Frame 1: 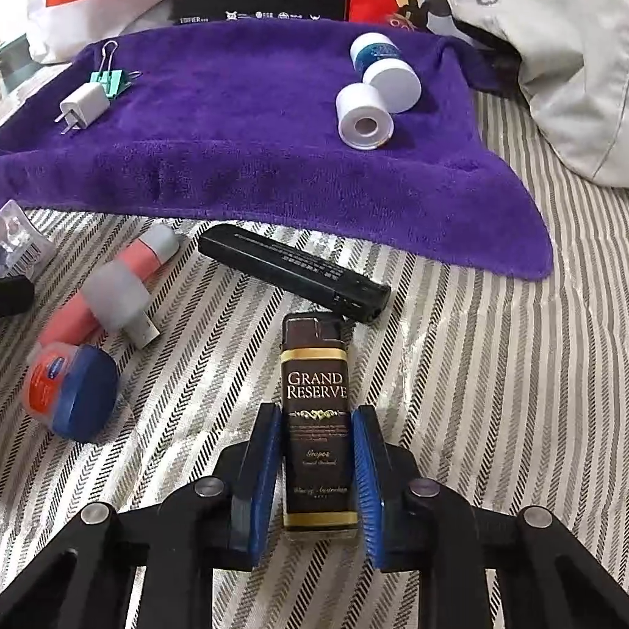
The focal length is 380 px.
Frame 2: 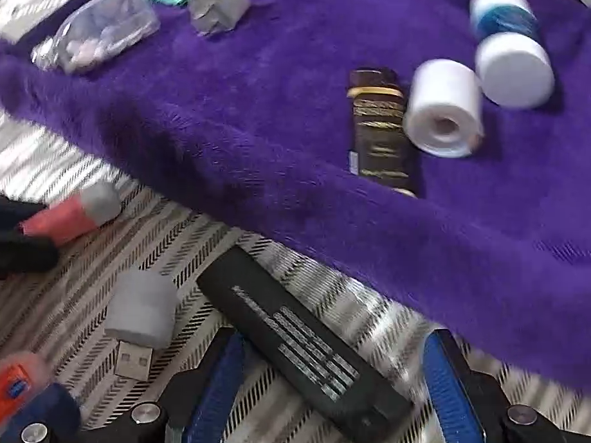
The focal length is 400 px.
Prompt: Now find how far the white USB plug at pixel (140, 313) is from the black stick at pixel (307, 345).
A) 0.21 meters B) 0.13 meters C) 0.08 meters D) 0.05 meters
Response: D

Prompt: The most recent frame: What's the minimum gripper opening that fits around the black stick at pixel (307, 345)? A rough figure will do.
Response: 0.02 meters

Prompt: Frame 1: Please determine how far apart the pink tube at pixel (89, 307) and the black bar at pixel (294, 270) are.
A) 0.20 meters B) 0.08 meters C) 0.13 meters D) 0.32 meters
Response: B

